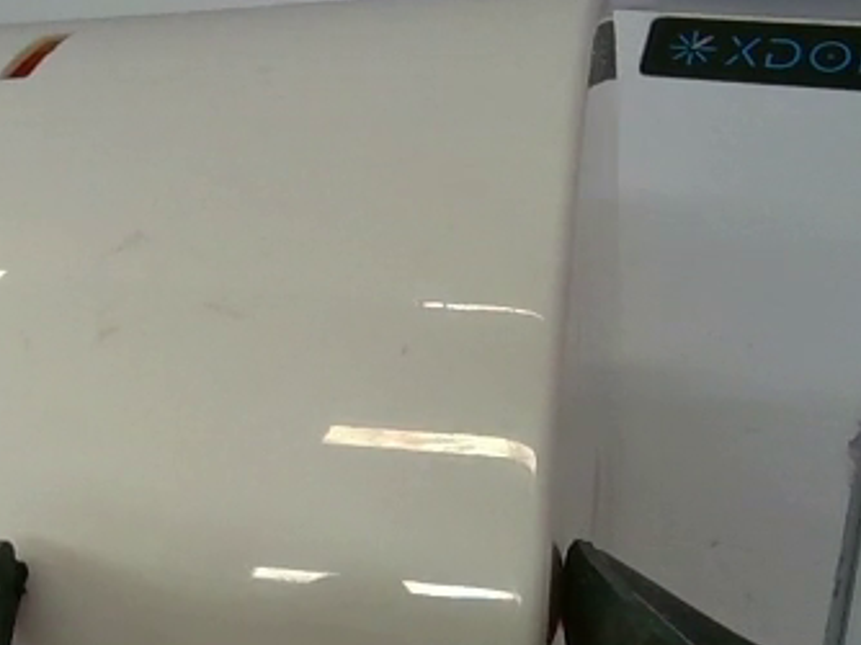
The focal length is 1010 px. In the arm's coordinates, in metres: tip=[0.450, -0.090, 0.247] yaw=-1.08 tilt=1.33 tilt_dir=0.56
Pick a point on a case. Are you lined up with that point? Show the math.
Case: pixel (127, 344)
Where the gripper would land if it went straight down: (288, 574)
Offset right in the picture ≈ -0.019 m
Offset up in the picture ≈ 0.030 m
Picture right, in the arm's axes = (cos(yaw), sin(yaw)) = (cos(-1.08), sin(-1.08)) = (0.471, -0.882)
Picture up, in the arm's axes = (-sin(yaw), cos(yaw)) = (0.882, 0.471)
Move = offset right × picture right + offset up × picture up = -0.019 × (0.471, -0.882) + 0.030 × (0.882, 0.471) = (0.018, 0.031) m
Target = tip + move = (0.450, -0.090) + (0.018, 0.031) = (0.468, -0.059) m
Distance to move = √(0.018² + 0.031²) = 0.036 m
Lined up (within 0.02 m)? 0.036 ≥ 0.02, so no
